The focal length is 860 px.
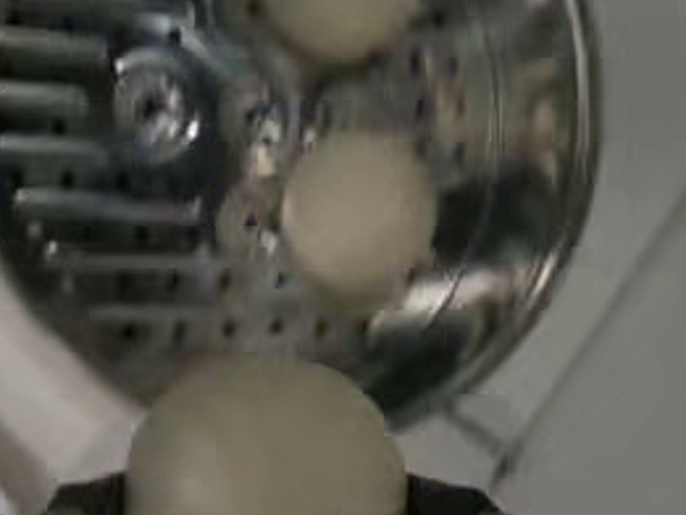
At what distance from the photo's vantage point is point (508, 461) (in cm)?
66.8

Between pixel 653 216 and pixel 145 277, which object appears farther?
pixel 653 216

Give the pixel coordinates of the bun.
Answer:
(258, 463)

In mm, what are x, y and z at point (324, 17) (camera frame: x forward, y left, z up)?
(405, 10, 111)

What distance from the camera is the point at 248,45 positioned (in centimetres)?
41.7

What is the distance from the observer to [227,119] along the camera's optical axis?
0.411 m

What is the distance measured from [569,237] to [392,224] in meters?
0.081

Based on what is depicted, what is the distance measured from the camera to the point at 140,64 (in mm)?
393

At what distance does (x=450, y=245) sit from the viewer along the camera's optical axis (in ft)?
1.417

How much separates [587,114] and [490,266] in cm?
8.3

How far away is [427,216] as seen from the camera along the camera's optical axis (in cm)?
40.8

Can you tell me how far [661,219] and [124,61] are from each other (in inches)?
19.87

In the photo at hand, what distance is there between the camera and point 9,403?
1.633 feet

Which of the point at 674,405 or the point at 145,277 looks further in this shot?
the point at 674,405

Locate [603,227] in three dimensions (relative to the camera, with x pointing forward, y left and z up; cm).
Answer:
(71.5, -20.1, 2.3)

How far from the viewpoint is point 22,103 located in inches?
14.55

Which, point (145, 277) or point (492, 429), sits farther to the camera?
point (492, 429)

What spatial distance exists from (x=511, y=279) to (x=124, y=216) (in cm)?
17.9
